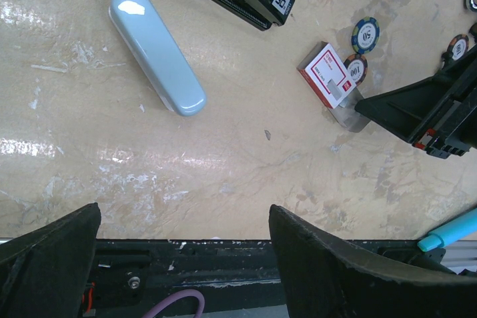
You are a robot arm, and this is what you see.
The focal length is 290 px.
**Fingertips to the box located at (x=321, y=69), what's the distance? No need to be exact.**
24 centimeters

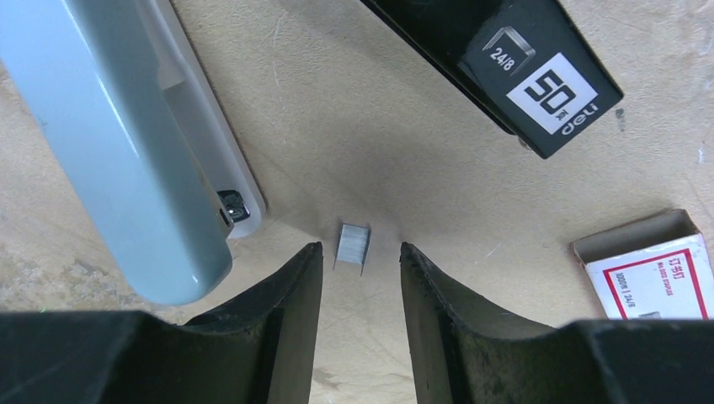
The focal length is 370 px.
**Fingertips to the box located at (x=643, y=260), what's the distance? No need to be exact.**
10 centimeters

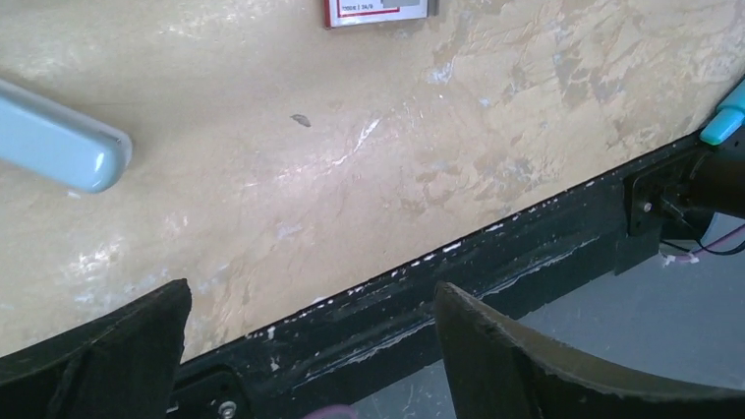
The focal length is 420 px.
**Fingertips to the red-and-white box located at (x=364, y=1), what's the distance? No need to be exact.**
19 centimeters

